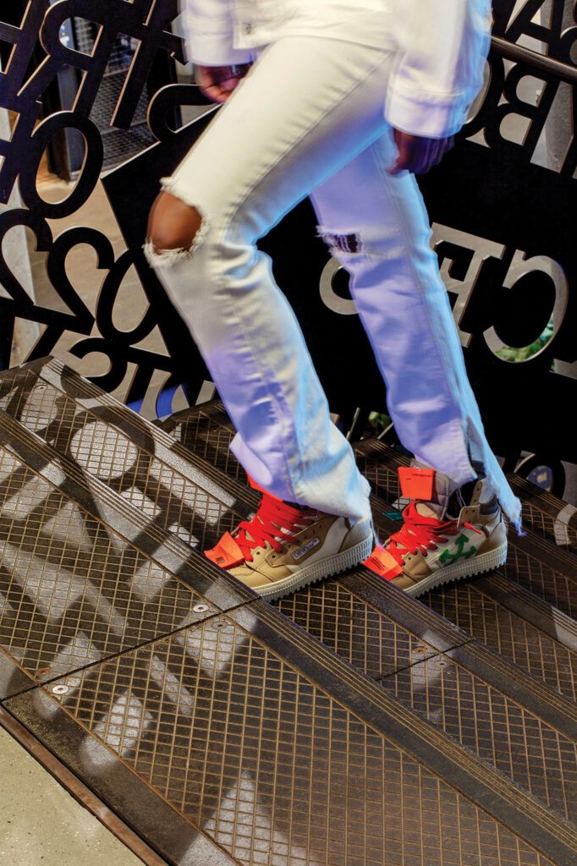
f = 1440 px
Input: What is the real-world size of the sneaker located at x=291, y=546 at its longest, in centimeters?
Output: 29
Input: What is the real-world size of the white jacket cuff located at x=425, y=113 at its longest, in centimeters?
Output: 12
